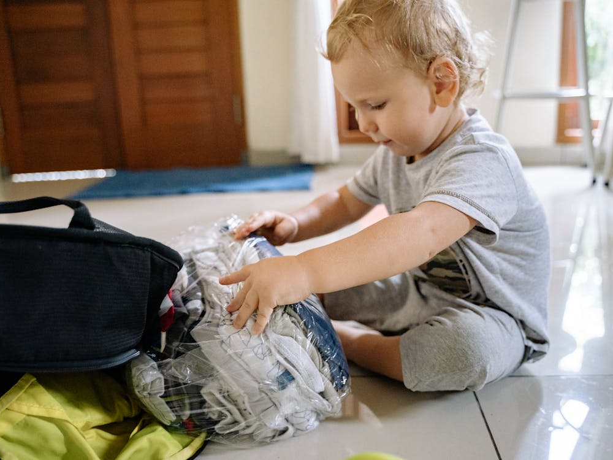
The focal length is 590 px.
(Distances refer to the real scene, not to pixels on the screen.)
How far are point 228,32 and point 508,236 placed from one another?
2.08m

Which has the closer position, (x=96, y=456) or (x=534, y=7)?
(x=96, y=456)

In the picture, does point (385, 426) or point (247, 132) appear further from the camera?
point (247, 132)

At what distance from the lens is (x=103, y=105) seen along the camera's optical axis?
2.66 meters

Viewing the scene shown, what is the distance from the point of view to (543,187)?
78.6 inches

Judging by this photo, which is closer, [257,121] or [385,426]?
[385,426]

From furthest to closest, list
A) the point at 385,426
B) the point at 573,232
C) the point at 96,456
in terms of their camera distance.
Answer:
the point at 573,232, the point at 385,426, the point at 96,456

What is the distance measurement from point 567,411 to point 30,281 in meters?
0.61

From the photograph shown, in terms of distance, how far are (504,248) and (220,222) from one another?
0.42m

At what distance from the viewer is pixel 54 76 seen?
8.67 ft

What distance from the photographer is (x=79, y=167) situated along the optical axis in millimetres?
2720

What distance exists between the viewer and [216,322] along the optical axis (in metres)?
0.63

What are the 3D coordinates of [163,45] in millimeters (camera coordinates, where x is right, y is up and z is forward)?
(-628, 811, 2590)

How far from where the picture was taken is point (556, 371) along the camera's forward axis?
797 mm

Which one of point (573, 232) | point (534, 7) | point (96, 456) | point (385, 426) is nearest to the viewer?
point (96, 456)

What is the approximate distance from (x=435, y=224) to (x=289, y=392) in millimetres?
241

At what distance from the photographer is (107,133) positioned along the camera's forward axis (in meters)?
2.70

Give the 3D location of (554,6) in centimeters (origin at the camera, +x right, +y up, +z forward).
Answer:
(98, 89, 233)

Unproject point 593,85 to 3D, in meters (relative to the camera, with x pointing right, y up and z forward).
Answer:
(1.23, 0.62, 2.51)

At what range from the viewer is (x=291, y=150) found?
2.60 metres

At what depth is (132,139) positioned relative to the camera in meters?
2.69

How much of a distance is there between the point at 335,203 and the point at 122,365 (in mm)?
468

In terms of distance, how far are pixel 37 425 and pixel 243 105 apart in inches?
87.6
